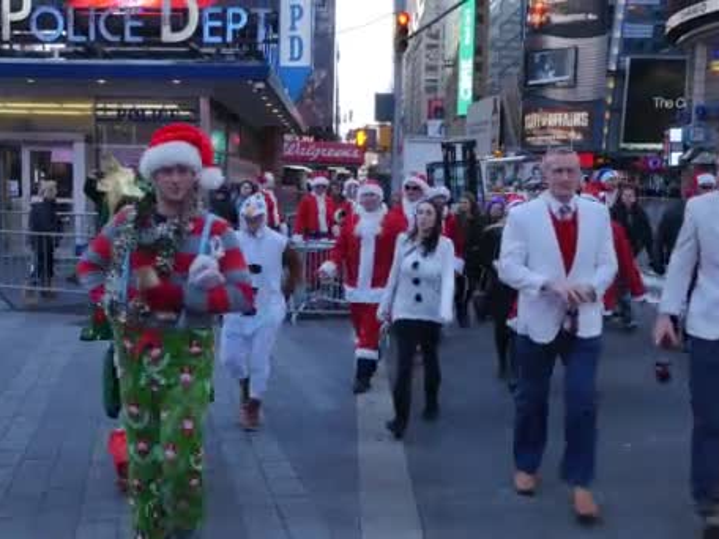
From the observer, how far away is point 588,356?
5510 mm

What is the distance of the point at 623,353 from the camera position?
10.9 m

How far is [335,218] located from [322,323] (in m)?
2.61

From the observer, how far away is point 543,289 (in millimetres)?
5449

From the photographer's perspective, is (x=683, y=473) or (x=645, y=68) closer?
(x=683, y=473)

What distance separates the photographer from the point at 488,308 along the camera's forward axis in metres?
10.1

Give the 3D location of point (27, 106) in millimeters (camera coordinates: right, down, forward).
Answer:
(-6128, -3015, 19577)

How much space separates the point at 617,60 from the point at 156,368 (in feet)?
211

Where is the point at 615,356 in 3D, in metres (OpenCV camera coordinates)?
(2.52, 0.86, 10.66)

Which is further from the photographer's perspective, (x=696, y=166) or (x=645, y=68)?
(x=645, y=68)

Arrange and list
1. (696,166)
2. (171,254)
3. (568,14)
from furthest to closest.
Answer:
(568,14), (696,166), (171,254)

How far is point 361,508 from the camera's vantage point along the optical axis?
225 inches

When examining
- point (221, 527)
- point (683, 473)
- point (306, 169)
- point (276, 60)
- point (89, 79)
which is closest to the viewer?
point (221, 527)

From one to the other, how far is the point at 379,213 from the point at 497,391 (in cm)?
176

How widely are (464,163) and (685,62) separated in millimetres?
41991

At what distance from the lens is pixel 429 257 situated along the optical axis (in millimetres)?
7425

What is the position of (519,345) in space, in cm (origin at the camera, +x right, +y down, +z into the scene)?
(86, 41, 582)

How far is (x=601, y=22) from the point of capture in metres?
66.5

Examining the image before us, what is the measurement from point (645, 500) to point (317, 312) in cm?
786

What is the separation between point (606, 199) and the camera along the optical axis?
12.1 meters

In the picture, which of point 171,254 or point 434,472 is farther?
point 434,472

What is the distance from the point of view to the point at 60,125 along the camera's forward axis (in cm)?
1954

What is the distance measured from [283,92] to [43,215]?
971 centimetres
